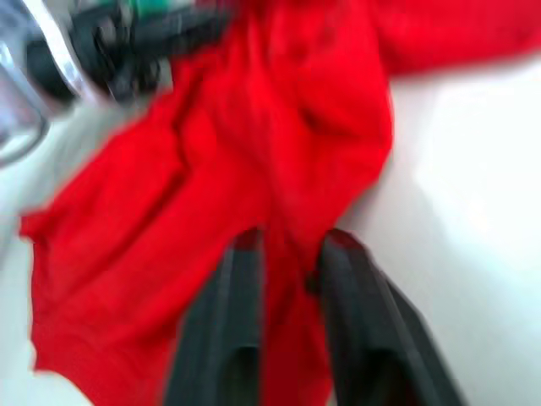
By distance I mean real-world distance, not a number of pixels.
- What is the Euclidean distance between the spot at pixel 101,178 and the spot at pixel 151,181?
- 4.5cm
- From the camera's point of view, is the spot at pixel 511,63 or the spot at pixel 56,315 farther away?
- the spot at pixel 56,315
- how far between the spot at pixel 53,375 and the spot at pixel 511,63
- 25.7cm
